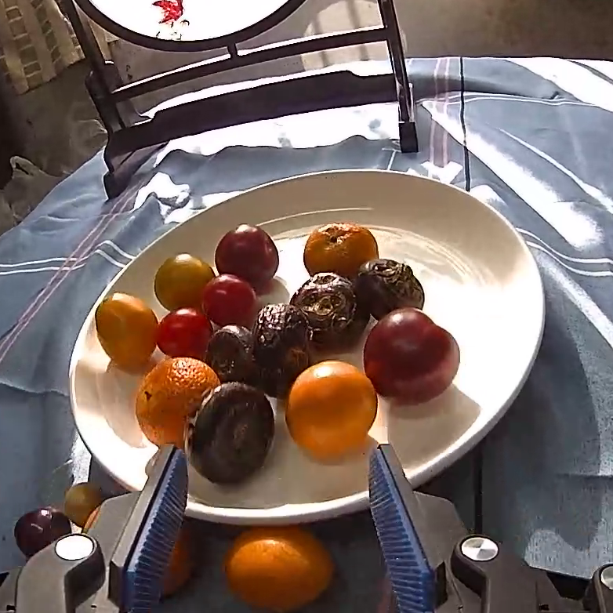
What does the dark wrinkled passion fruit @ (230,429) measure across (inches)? 1.4 inches
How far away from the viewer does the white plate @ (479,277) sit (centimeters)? 24.8 centimeters
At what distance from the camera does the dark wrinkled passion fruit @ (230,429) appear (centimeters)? 18.7 centimeters
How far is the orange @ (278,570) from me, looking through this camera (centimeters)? 15.0 centimeters
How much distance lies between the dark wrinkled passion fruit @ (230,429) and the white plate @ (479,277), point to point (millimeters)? 158 millimeters
